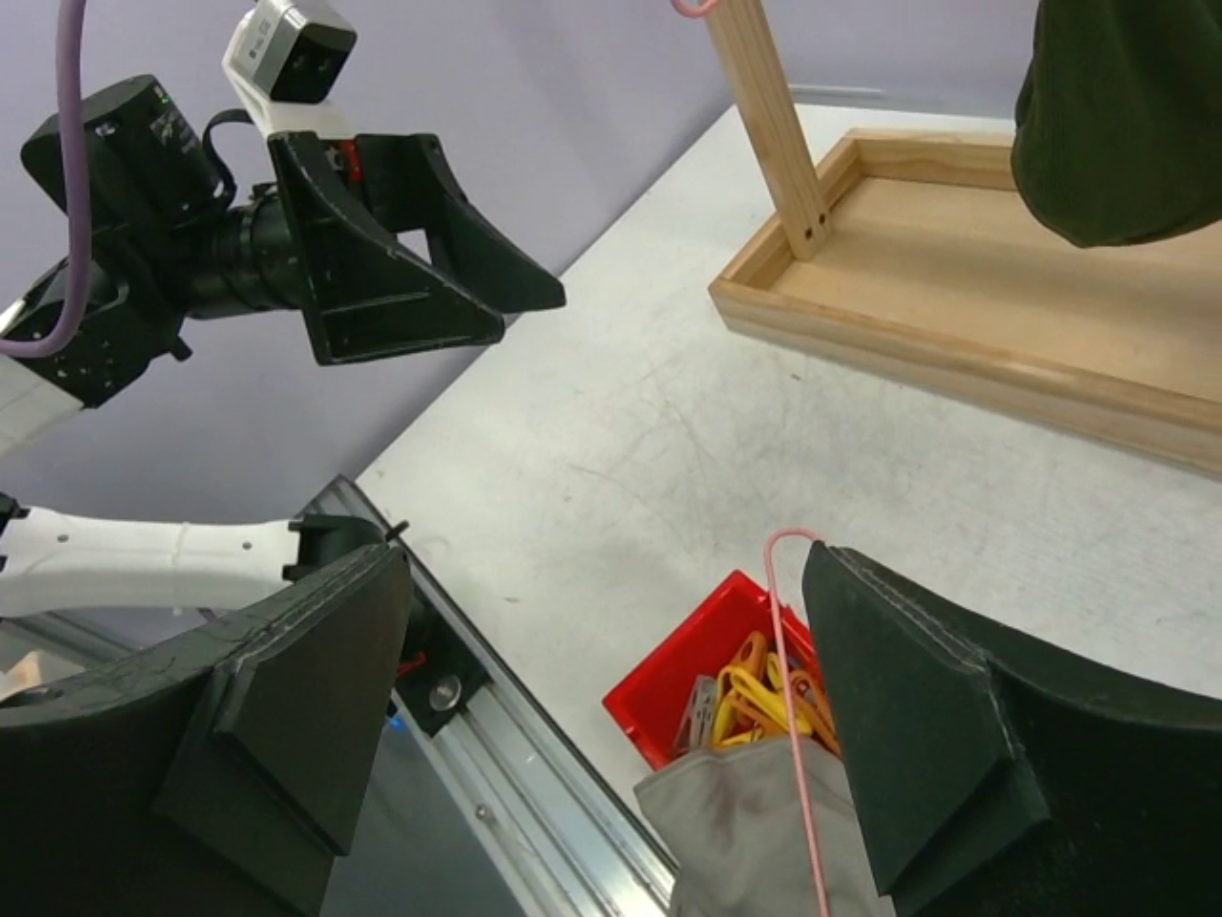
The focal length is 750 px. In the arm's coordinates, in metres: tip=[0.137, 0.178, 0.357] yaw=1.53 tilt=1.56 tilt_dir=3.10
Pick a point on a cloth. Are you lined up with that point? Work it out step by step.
Cloth: pixel (722, 810)
Going straight down, the gripper lands at: (909, 880)
Offset right in the image ≈ -0.075 m
Offset up in the image ≈ 0.027 m
Image right, in the arm's axes = (cos(yaw), sin(yaw)) = (cos(1.53), sin(1.53)) = (0.041, 0.999)
Image up, in the arm's axes = (-sin(yaw), cos(yaw)) = (-0.999, 0.041)
Move = offset right × image right + offset up × image up = -0.075 × (0.041, 0.999) + 0.027 × (-0.999, 0.041) = (-0.030, -0.074) m
New position = tip + move = (0.137, 0.178) + (-0.030, -0.074) = (0.107, 0.104) m
Distance to move = √((-0.030)² + (-0.074)²) = 0.080 m
Lined up (within 0.02 m)? 0.080 ≥ 0.02, so no
